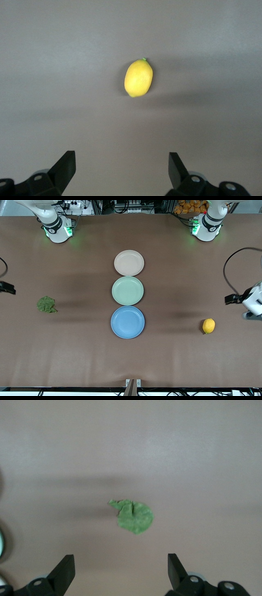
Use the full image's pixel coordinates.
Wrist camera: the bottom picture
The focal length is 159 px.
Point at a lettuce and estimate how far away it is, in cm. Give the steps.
Pixel: (133, 517)
Edges: (109, 504), (150, 524)
Apparent size = √((150 - 109)² + (524 - 504)²) = 46 px
Actual size ≈ 14.2 cm
Distance = focal length × actual size / apparent size = 159 × 14.2 / 46 = 49.1 cm
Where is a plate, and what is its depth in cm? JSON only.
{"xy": [2, 543], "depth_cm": 51.0}
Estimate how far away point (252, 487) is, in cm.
46.5
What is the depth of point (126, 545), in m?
0.517
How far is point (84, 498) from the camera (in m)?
0.489
